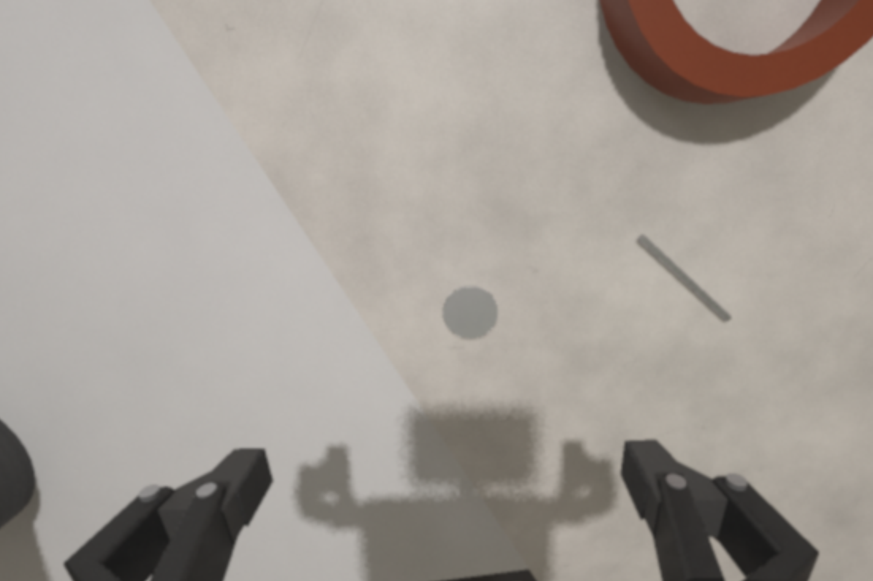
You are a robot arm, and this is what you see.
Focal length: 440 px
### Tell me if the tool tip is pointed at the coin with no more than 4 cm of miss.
yep

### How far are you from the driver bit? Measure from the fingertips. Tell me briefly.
About 13.7 cm straight-line.

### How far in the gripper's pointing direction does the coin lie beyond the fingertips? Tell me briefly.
8.1 cm or so.

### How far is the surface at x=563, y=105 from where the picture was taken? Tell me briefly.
17.5 cm.

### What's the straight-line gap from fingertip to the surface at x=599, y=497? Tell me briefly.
14.8 cm, roughly.

